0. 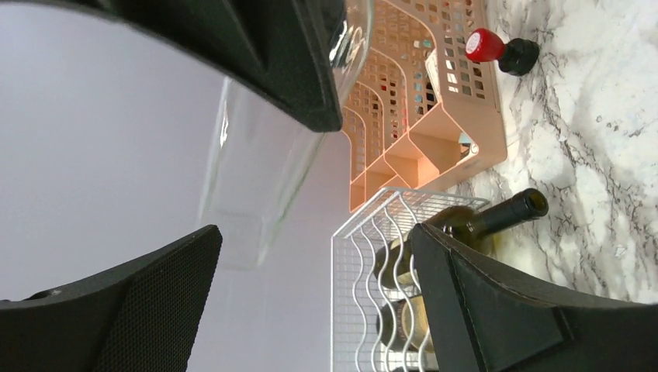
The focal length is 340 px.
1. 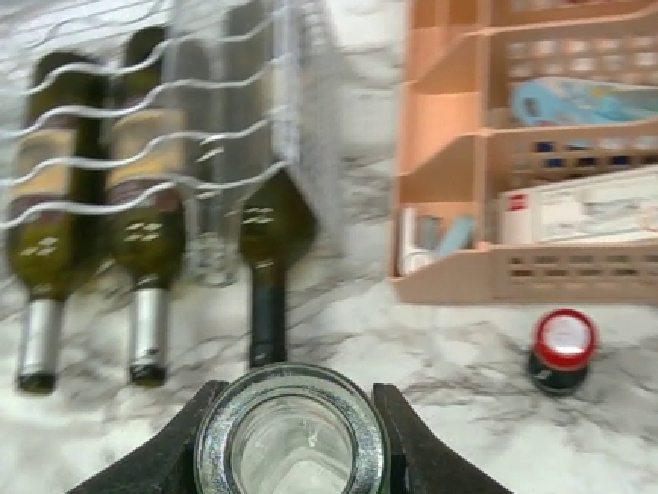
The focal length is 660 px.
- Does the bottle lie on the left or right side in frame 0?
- right
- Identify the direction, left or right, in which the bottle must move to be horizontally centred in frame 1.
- right
